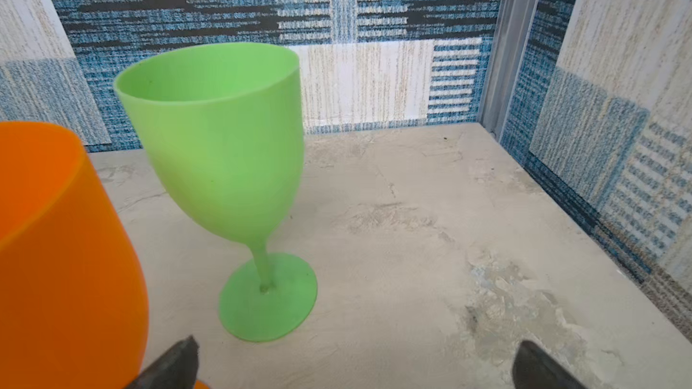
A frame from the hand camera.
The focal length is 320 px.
**Question:** Is the orange bowl at (24, 292) positioned to the left or right of the gripper in this frame? Format: JSON
**Answer:** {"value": "left"}

**Question:** up or down, gripper frame, gripper line to the orange bowl at (24, 292), how far
In inches, please. Format: JSON Positive means down.
**Answer:** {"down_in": -1.4}

